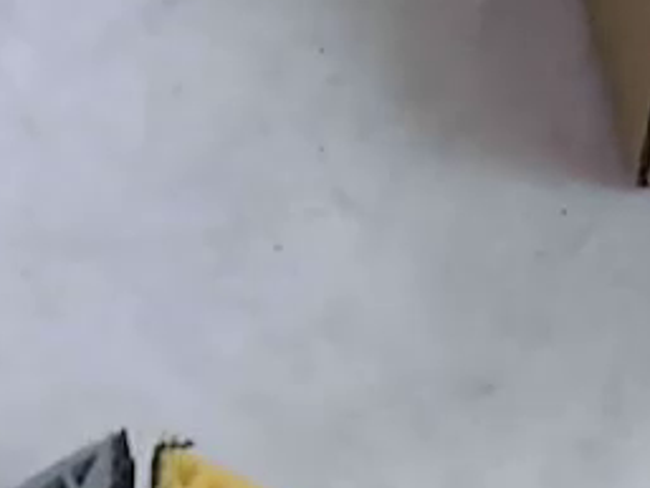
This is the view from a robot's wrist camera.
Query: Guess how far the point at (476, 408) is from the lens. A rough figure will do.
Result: The distance from the camera to the point at (476, 408) is 17 cm.
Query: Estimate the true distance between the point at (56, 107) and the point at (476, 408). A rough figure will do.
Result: The distance from the point at (56, 107) to the point at (476, 408) is 9 cm.
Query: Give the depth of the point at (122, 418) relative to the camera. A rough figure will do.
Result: The distance between the lens and the point at (122, 418) is 18 cm.
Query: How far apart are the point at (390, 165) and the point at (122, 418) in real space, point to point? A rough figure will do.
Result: The direct distance between the point at (390, 165) and the point at (122, 418) works out to 6 cm.
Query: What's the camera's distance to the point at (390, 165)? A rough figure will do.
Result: From the lens, the point at (390, 165) is about 19 cm away.
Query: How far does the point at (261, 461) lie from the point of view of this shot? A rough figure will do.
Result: From the viewpoint of this photo, the point at (261, 461) is 17 cm away.
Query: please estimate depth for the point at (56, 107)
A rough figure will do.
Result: The distance from the camera to the point at (56, 107) comes out to 20 cm.
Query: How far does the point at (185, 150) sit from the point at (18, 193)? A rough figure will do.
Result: From the point at (18, 193) to the point at (185, 150) it is 3 cm.
